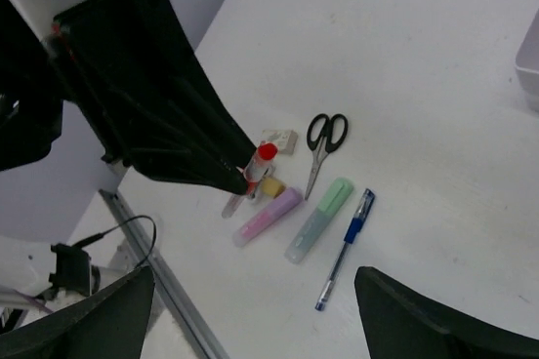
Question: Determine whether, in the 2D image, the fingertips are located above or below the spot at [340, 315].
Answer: above

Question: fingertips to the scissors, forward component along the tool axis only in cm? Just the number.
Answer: 31.6

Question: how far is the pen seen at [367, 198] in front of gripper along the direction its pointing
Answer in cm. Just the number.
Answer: 21.8

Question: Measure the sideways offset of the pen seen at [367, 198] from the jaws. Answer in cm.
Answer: right: 12.6

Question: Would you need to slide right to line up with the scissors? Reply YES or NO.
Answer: YES

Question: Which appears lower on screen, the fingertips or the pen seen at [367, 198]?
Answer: the fingertips

